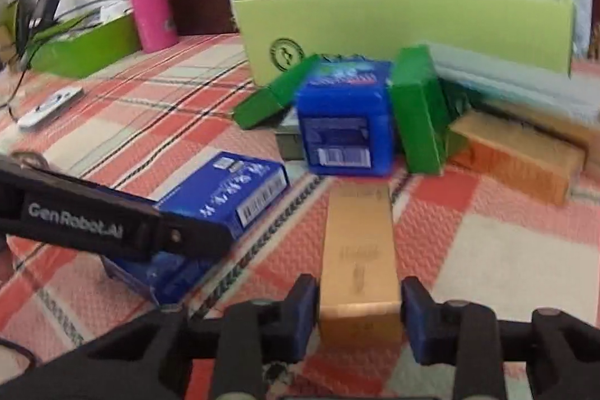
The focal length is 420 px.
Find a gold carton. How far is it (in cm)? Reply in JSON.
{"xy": [359, 252], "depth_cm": 14.1}
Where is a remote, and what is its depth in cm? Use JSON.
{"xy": [48, 107], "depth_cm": 41.8}
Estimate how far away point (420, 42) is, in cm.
29.4
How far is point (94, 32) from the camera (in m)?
0.529
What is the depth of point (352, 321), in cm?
12.1
